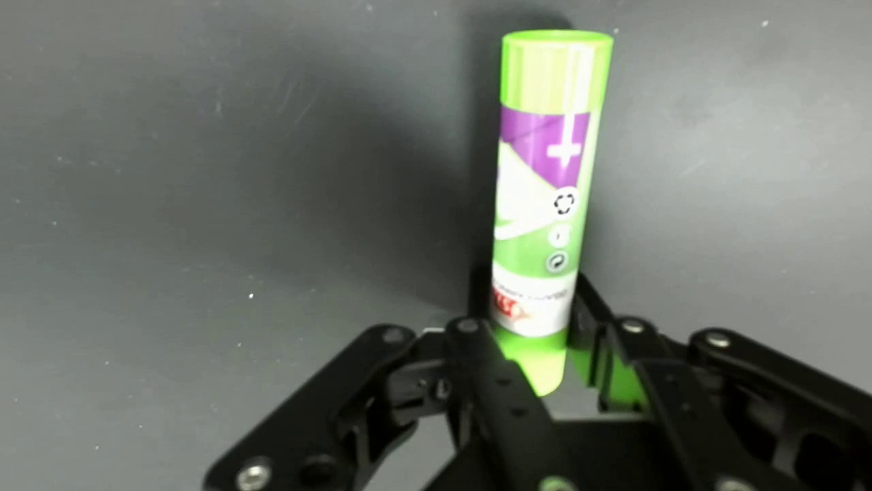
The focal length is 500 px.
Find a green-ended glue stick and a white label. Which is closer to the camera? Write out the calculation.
Green-ended glue stick: at (555, 60), depth ≈ 11.4 cm
White label: at (531, 301), depth ≈ 14.4 cm
Compare the depths: 11.4 < 14.4
Answer: green-ended glue stick
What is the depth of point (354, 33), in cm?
13.2
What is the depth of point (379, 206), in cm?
15.7
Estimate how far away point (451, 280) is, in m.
0.17
